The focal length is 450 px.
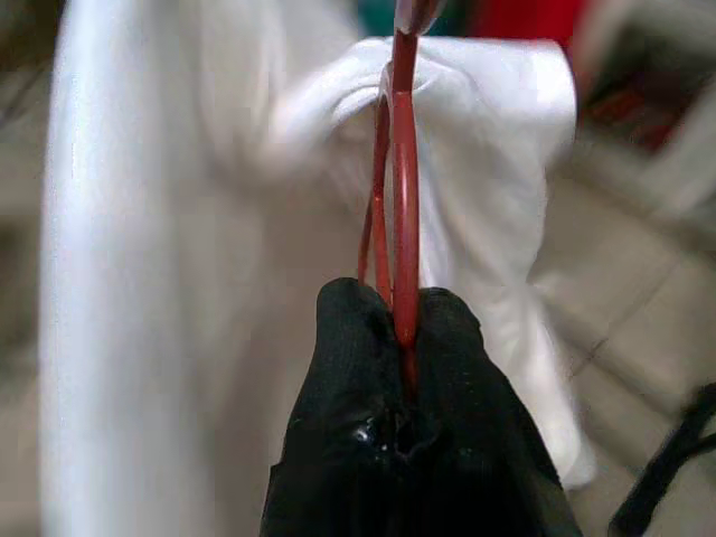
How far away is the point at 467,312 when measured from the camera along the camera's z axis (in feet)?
0.273

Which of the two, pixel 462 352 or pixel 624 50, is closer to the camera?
pixel 462 352

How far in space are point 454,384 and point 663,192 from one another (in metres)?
1.165

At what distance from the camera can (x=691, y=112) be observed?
2.927 ft

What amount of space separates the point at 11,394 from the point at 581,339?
1.120 m

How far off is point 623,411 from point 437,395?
0.968 metres

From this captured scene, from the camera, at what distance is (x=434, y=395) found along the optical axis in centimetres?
6.3

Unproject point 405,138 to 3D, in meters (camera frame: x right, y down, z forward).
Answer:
(0.009, -0.024, 0.086)

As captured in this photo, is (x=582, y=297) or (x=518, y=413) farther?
(x=582, y=297)

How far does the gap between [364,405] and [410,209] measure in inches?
1.50

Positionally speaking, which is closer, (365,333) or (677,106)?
(365,333)

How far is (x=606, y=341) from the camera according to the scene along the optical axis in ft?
2.953

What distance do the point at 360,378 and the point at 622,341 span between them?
1006 millimetres

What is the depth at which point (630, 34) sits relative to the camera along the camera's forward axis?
3.073ft

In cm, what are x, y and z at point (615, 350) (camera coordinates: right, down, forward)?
(51.8, 17.9, 89.3)

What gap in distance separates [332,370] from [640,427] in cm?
98.8

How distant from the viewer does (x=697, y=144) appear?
0.897 metres

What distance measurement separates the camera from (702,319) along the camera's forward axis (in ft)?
3.059

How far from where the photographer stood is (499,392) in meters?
0.064

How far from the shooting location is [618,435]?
835mm

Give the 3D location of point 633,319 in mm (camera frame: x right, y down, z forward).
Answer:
(574, 120, 924)
